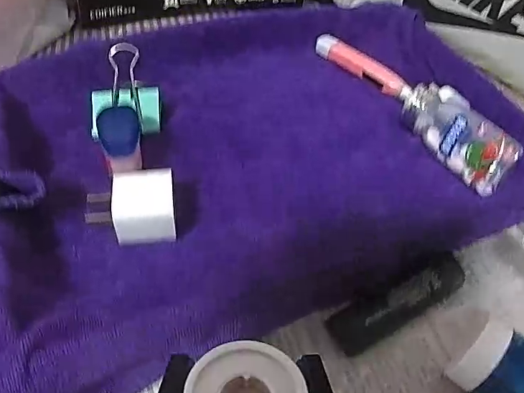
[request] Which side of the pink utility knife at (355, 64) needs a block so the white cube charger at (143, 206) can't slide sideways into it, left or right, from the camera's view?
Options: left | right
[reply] left
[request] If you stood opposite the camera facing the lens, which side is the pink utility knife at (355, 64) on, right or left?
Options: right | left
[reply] left
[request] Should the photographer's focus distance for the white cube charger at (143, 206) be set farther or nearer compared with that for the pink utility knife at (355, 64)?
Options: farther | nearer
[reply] nearer
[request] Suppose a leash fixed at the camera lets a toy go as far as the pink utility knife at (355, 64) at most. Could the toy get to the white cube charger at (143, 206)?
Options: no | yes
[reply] yes
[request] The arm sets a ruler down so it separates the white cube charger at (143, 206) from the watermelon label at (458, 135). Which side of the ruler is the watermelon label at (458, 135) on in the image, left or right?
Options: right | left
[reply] right
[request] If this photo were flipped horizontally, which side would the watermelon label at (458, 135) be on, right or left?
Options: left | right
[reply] left
